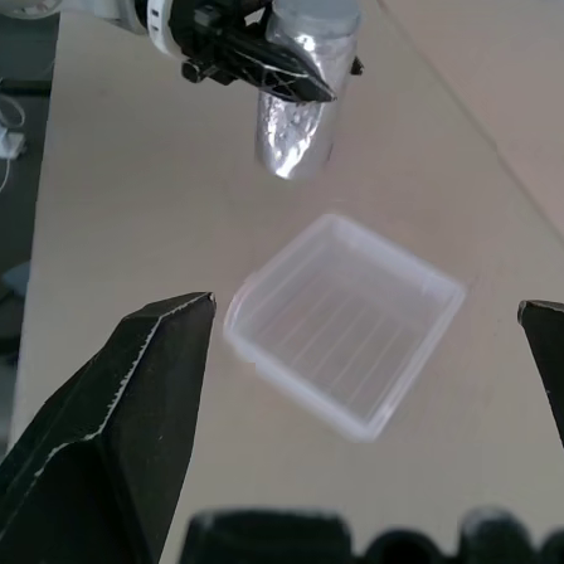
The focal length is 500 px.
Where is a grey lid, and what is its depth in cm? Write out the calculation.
Position in the image: (312, 6)
Edge pixels: (273, 8), (359, 8)
Apparent size = 359 - 273 = 86 px
Actual size ≈ 5.3 cm
Depth = focal length × actual size / apparent size = 500 × 5.3 / 86 = 30.8 cm
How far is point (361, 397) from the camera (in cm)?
28.6
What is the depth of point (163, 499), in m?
0.072
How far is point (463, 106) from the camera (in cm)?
54.0
